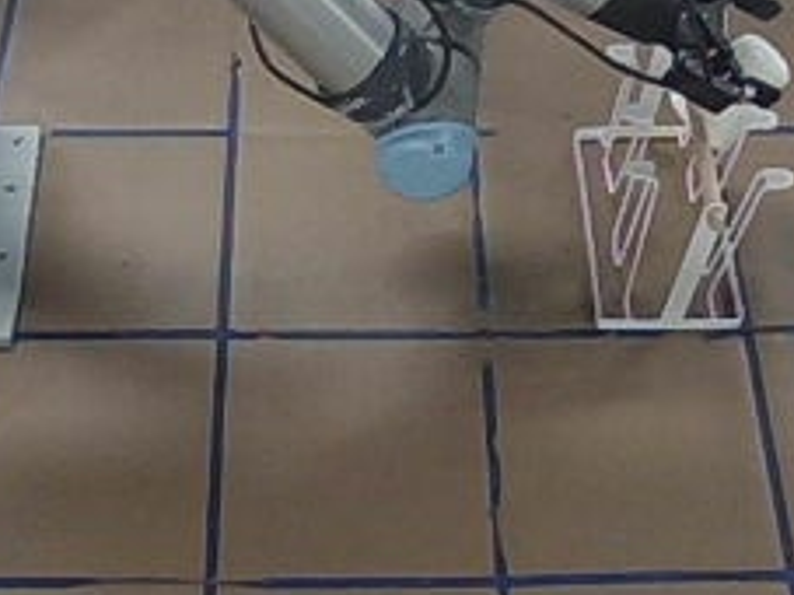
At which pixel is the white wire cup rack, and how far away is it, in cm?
(655, 260), 120.6 cm
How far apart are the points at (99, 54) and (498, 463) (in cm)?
61.8
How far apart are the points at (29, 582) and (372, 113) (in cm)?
47.0
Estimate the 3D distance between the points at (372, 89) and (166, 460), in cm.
37.4
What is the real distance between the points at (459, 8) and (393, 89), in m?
0.128
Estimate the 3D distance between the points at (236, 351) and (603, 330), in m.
0.336
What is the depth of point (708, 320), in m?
1.180
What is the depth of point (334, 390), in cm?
115.2
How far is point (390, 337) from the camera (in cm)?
118.1
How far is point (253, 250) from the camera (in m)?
1.228
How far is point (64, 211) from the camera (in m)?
1.257
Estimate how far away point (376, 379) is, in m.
1.157
